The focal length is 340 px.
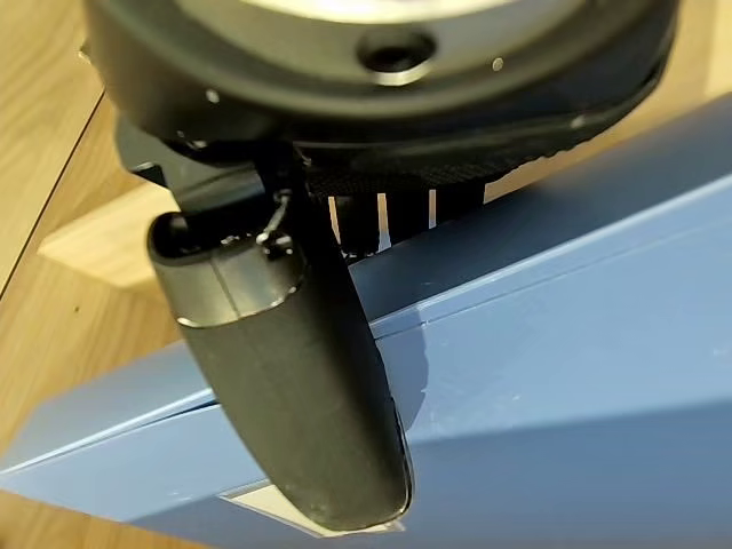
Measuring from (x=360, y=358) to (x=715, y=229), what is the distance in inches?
3.37

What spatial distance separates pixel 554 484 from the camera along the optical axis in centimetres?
14.9

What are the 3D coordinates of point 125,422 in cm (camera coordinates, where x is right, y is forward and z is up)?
(-8.6, 12.2, -4.9)

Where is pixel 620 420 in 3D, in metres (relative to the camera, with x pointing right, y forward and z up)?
(0.088, 0.119, -0.047)

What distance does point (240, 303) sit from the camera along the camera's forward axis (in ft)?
0.200

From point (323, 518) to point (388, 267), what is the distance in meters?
0.069

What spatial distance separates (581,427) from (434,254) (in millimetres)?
85

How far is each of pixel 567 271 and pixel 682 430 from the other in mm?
90

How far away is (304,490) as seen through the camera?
3.24 inches

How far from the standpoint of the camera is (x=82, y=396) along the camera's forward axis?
149 millimetres

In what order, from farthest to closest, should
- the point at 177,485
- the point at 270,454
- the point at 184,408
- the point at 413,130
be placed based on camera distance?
the point at 177,485 > the point at 184,408 > the point at 270,454 > the point at 413,130

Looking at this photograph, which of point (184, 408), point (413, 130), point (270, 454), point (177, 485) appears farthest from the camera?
point (177, 485)

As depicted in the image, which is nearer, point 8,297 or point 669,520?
point 669,520

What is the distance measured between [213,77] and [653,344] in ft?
0.406

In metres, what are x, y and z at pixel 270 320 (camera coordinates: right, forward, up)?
(-0.017, 0.063, -0.007)

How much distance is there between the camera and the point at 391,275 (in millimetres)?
101

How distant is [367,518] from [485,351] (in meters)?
0.055

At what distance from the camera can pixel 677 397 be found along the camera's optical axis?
110 millimetres

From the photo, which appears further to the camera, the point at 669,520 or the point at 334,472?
the point at 669,520

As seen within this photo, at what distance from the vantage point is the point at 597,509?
16.1cm

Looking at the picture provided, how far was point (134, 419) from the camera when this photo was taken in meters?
0.121

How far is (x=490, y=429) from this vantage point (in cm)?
12.3
